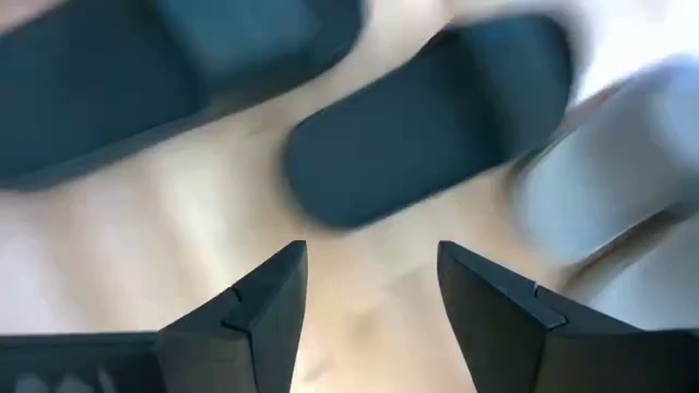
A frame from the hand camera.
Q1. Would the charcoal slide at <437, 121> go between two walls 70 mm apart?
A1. no

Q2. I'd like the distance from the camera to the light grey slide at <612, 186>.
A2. approximately 253 mm

